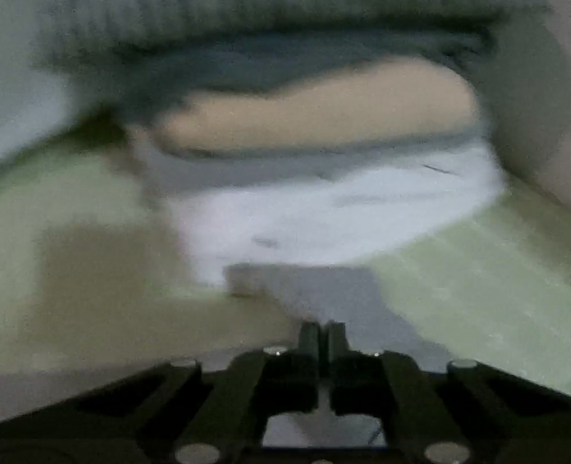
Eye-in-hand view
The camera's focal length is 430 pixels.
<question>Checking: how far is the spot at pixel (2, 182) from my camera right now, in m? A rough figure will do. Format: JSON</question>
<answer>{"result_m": 0.35}</answer>
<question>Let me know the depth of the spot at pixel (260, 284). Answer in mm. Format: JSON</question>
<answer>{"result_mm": 246}</answer>
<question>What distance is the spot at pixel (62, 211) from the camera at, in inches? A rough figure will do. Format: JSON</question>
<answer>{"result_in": 12}</answer>
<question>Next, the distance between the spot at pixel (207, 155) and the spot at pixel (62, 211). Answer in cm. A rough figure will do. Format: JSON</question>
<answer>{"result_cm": 17}</answer>
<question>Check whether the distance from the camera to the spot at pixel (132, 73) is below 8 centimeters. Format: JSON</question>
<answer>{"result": false}</answer>
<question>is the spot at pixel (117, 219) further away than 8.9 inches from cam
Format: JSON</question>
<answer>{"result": true}</answer>
